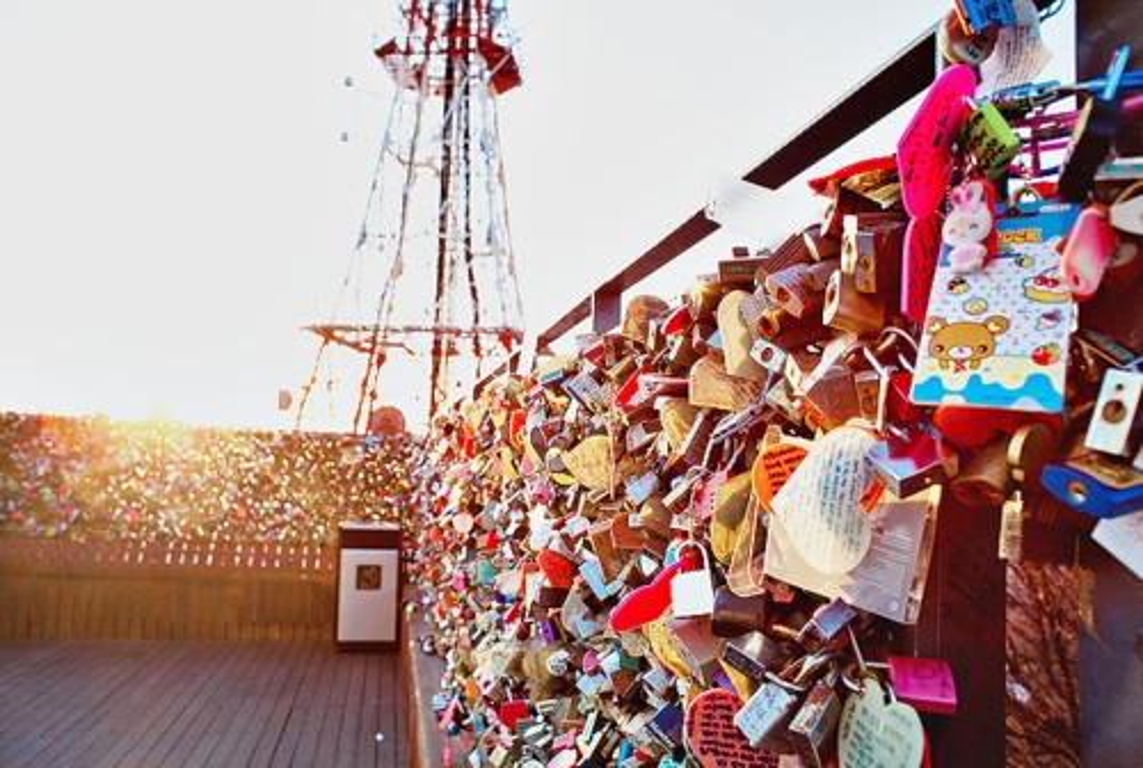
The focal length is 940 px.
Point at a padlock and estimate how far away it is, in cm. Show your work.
Location: (780, 705)
Endpoints: (750, 744), (826, 652)
Size in the image = sqrt((826 - 750)**2 + (744 - 652)**2) = 119 px
True size ~ 8.0 cm
Distance from the camera = focal length * true size / size in the image = 940 * 8.0 / 119 = 63.2 cm
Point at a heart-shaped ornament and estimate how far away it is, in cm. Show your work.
Location: (645, 602)
Endpoints: (611, 627), (684, 561)
Size in the image = sqrt((684 - 611)**2 + (627 - 561)**2) = 98 px
True size ~ 9.5 cm
Distance from the camera = focal length * true size / size in the image = 940 * 9.5 / 98 = 91.1 cm
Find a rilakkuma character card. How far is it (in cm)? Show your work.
Location: (1002, 318)
Endpoints: (965, 403), (1050, 202)
Size in the image = sqrt((1050 - 965)**2 + (403 - 202)**2) = 218 px
True size ~ 11.6 cm
Distance from the camera = focal length * true size / size in the image = 940 * 11.6 / 218 = 50.0 cm
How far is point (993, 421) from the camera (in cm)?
50.4
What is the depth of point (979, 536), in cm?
57.3
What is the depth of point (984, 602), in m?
0.579
